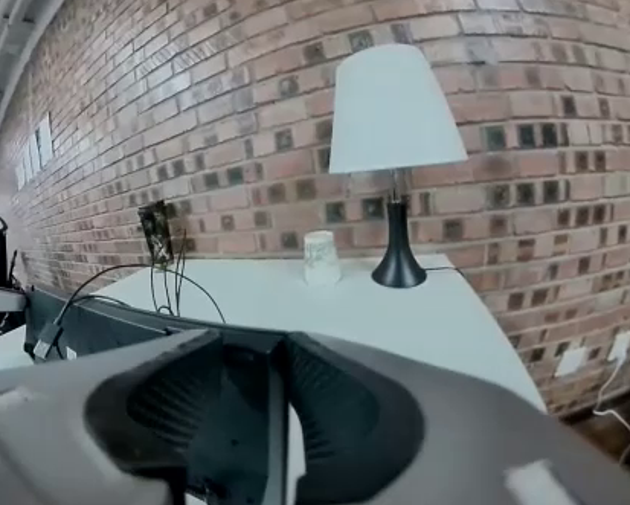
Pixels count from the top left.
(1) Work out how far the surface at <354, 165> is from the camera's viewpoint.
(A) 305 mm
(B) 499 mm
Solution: A
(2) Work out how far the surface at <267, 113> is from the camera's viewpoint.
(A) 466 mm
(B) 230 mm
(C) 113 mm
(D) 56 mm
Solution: A
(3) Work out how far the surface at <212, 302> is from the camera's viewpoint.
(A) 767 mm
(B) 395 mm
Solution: B
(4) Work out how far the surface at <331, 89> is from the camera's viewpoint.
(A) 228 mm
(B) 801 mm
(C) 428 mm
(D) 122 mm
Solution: C
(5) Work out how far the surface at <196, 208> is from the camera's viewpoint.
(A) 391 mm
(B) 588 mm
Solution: B
